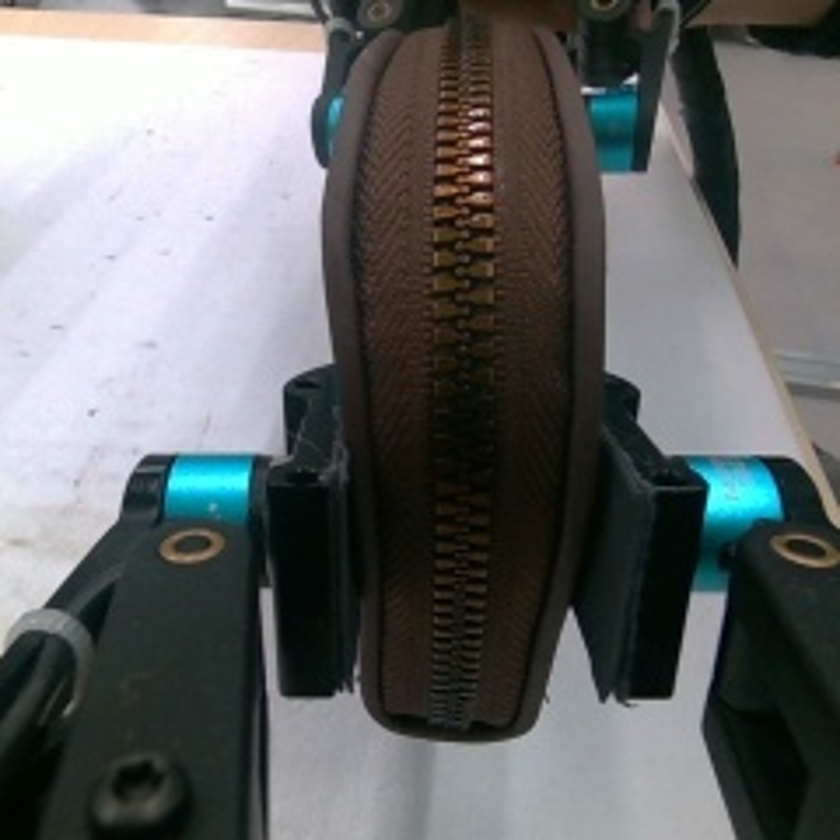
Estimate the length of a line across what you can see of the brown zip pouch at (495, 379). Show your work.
True span ~ 2.7 cm
Edge pixels: (341, 379), (600, 379)
Span in the image = 600 - 341 = 259 px
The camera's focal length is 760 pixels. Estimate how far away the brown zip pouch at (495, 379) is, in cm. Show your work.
Depth = focal length * true span / span in the image = 760 * 2.7 / 259 = 7.9 cm
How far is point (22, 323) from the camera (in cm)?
24.3
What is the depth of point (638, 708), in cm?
15.6
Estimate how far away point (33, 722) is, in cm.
6.1
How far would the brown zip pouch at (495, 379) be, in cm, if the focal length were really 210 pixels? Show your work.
Depth = focal length * true span / span in the image = 210 * 2.7 / 259 = 2.2 cm
